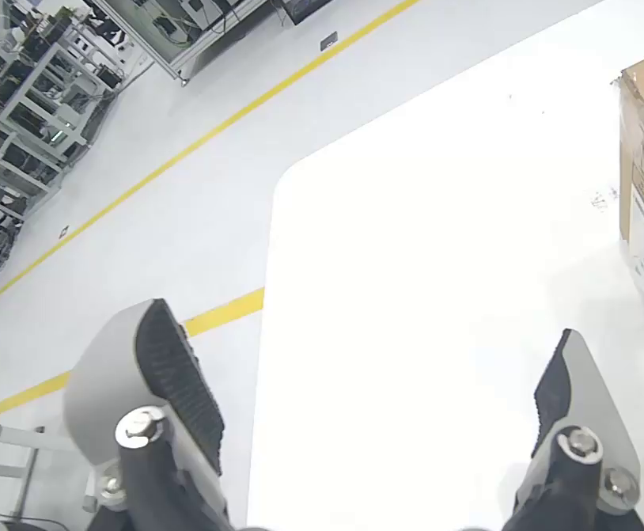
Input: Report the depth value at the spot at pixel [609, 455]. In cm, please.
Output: That's 7.1 centimeters.
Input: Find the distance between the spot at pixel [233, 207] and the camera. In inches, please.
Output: That's 76.7 inches.
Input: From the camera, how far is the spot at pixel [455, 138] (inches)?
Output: Maybe 18.1 inches.
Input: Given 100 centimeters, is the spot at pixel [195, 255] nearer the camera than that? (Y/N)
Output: N
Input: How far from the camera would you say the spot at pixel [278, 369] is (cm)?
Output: About 44.4 centimeters.
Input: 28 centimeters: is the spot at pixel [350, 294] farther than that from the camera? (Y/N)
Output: Y
